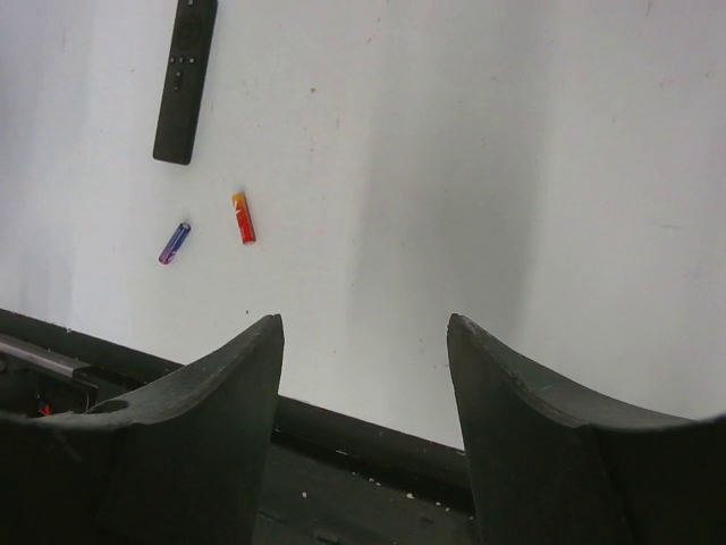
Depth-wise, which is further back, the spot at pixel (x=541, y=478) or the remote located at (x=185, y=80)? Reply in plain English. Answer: Comparing the spot at pixel (x=541, y=478) with the remote located at (x=185, y=80), the object at greater depth is the remote located at (x=185, y=80).
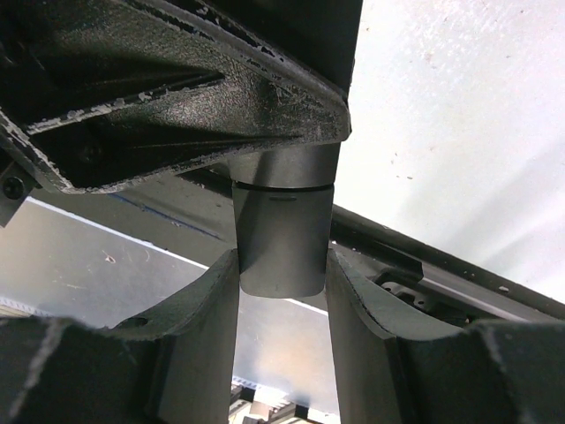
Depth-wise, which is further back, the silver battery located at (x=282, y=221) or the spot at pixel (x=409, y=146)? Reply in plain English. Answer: Comparing the silver battery located at (x=282, y=221) with the spot at pixel (x=409, y=146), the object at greater depth is the spot at pixel (x=409, y=146).
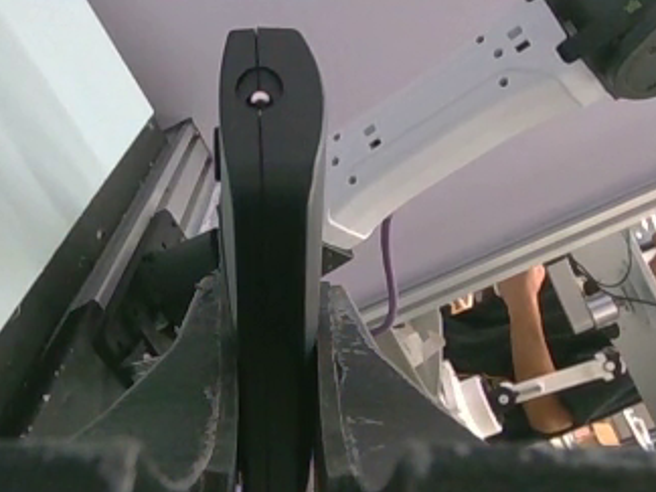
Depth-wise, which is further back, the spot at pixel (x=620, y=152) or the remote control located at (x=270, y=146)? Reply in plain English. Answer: Comparing the spot at pixel (x=620, y=152) with the remote control located at (x=270, y=146), the object at greater depth is the spot at pixel (x=620, y=152).
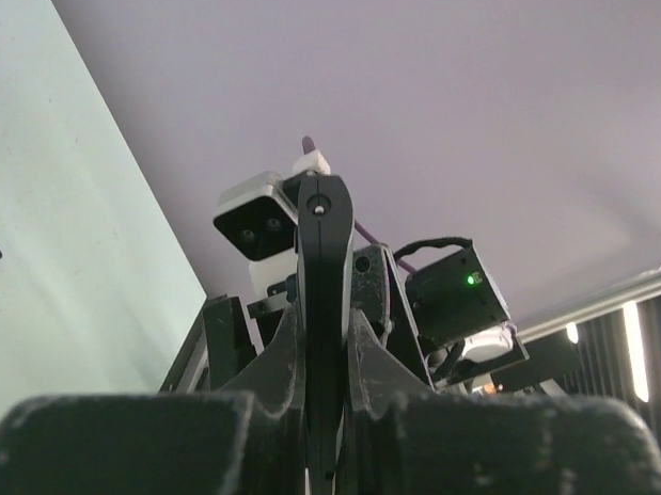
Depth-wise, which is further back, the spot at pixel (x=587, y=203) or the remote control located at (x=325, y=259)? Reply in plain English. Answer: Comparing the spot at pixel (x=587, y=203) with the remote control located at (x=325, y=259), the object at greater depth is the spot at pixel (x=587, y=203).
